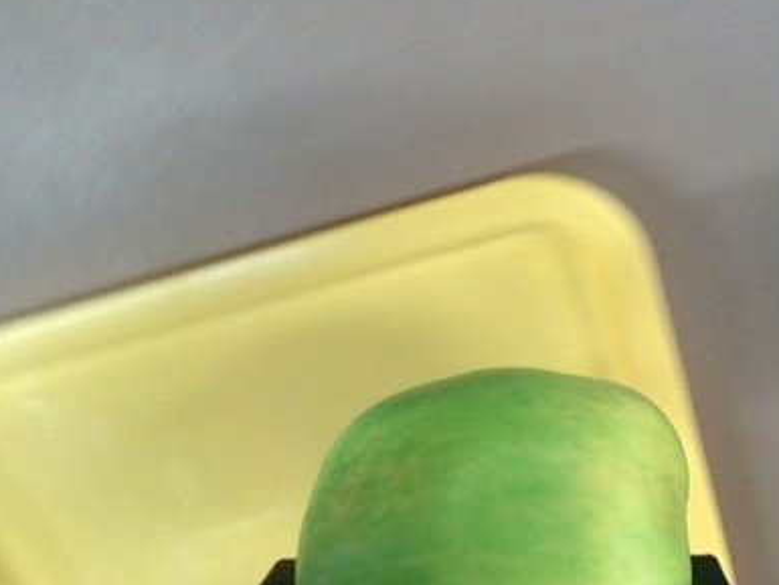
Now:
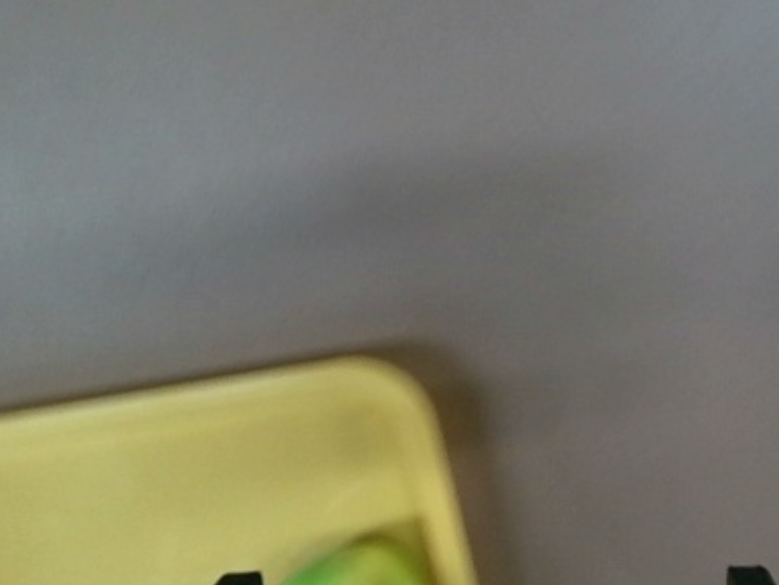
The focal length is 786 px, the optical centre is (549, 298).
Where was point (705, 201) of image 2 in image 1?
out of view
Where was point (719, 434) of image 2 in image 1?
out of view
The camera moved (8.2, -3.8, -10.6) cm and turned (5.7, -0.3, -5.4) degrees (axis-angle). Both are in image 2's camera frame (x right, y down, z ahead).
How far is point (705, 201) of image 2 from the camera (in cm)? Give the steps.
In image 1: out of view, so can't triangulate
Depth: about 34.7 cm
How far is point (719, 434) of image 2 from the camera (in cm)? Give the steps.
In image 1: out of view, so can't triangulate
Depth: about 37.6 cm
